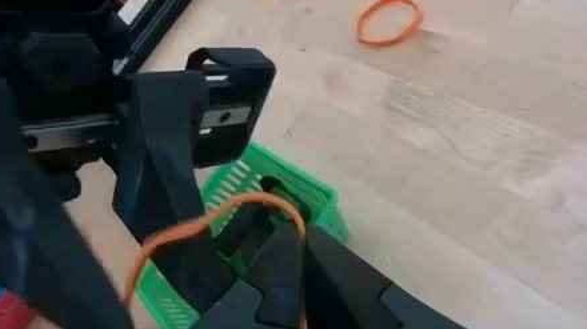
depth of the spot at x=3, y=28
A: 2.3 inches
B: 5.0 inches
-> B
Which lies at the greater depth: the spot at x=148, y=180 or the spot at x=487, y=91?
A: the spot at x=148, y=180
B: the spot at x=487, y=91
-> B
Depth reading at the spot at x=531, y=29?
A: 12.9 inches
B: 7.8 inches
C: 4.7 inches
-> A
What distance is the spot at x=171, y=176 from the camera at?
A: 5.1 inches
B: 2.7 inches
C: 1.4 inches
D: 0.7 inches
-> A
